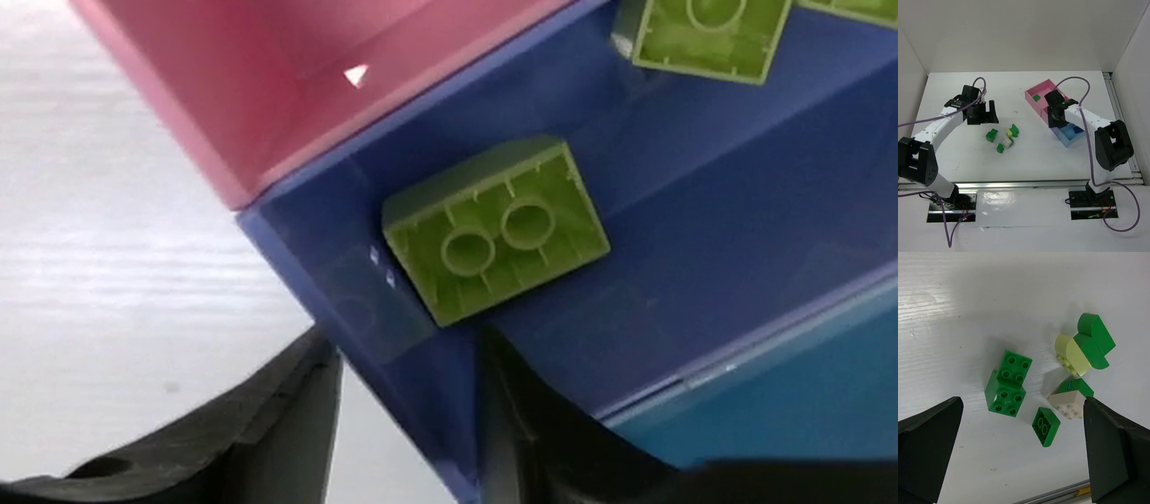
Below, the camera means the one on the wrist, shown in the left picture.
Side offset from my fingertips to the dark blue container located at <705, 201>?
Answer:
Right 7 cm.
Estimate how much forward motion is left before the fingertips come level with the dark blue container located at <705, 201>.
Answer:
4 cm.
